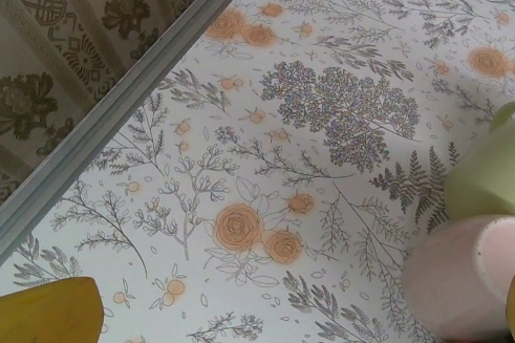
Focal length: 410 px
1. If a hand at the photo's centre retreats from the pink mug, does it go left or right?
left
2. Facing the same way as the lens, would the pink mug be off to your left or right?
right
